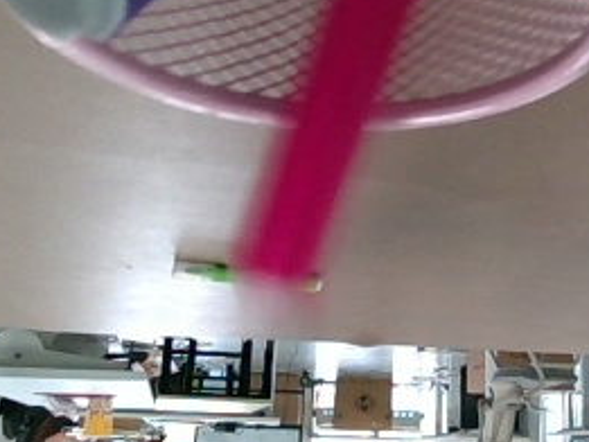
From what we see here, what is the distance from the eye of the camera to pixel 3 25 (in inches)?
13.71

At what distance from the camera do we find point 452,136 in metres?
0.427

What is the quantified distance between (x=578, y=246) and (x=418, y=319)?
36.8cm

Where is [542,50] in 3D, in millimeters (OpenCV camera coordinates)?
(41, -28, 139)

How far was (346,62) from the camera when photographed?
15.8 centimetres

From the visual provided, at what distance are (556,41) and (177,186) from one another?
1.404 ft

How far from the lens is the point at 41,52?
36.7 cm

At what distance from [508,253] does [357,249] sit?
117 mm

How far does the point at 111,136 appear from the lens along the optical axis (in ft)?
1.529

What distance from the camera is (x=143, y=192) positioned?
0.564 metres

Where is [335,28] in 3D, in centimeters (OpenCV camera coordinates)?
(0.8, -3.5, 15.6)

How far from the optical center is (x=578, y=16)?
12.9 cm

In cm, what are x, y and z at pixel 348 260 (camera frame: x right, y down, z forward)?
(4.6, 3.2, 71.6)

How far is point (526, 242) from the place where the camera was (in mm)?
624

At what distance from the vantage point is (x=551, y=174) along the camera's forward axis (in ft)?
1.552

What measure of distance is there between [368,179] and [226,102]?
34.1 cm
